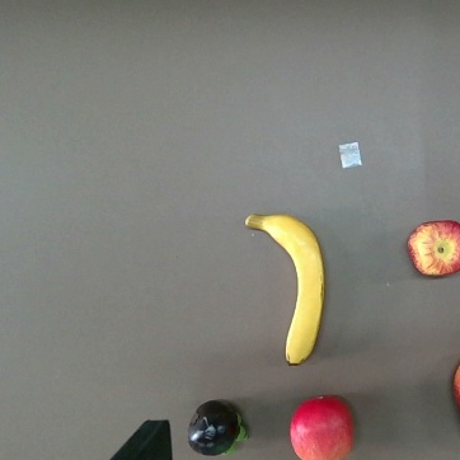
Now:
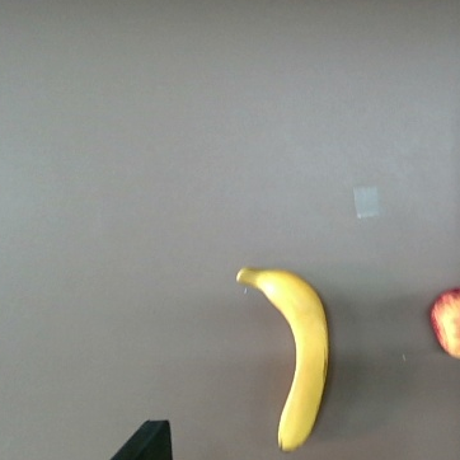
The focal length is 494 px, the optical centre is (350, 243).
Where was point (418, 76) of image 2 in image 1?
[388, 50]
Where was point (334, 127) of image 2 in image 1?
[321, 95]
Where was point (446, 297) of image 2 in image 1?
[419, 228]
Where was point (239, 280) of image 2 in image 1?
[247, 224]
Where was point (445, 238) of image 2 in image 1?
[417, 181]
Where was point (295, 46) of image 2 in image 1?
[285, 30]
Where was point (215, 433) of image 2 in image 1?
[233, 356]
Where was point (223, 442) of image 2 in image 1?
[239, 364]
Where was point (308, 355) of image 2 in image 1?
[307, 281]
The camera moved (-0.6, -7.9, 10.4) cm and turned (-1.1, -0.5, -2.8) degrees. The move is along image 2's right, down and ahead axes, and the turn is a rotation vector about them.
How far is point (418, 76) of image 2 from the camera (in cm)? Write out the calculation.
Match in image 1: (388, 50)
Lens distortion: small
With the camera's turn undone = (388, 50) rotated by (1.1, 0.5, 2.8) degrees = (402, 41)
Shift in y = 41 − 76 = -35 px
Pixels from centre = 41 − 243 = -202 px
Depth = (focal length × move down − pixels from centre × move ahead) ÷ shift = (494 × (-7.9) − (-202) × 10.4) ÷ (-35) = (-3902.6 − (-2100.8)) ÷ (-35) = -1801.8 ÷ (-35) = 51.5 cm
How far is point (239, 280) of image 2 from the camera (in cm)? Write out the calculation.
Match in image 1: (247, 224)
Lens distortion: small
With the camera's turn undone = (247, 224) rotated by (1.1, 0.5, 2.8) degrees = (253, 210)
Shift in y = 210 − 280 = -70 px
Pixels from centre = 210 − 243 = -33 px
Depth = (focal length × move down − pixels from centre × move ahead) ÷ shift = (494 × (-7.9) − (-33) × 10.4) ÷ (-70) = (-3902.6 − (-343.2)) ÷ (-70) = -3559.4 ÷ (-70) = 50.8 cm
